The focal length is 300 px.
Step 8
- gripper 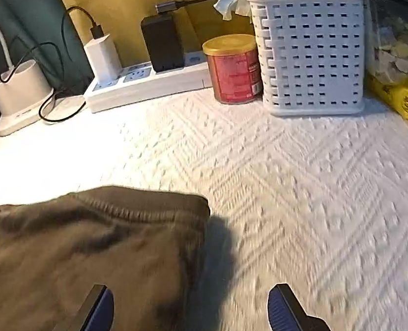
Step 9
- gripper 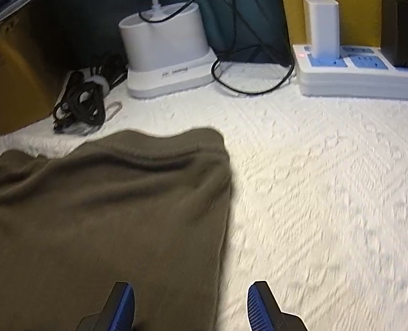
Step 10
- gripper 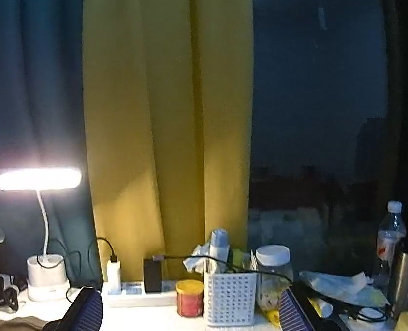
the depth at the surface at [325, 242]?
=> Approximately 87.3 cm.
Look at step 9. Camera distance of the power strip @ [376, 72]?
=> Approximately 23.3 cm.
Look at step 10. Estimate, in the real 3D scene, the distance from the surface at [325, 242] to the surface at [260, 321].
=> Approximately 44.4 cm.
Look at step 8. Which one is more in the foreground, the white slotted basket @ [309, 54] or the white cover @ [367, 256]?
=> The white cover.
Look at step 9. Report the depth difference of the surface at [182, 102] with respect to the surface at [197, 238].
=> Approximately 13.6 cm.
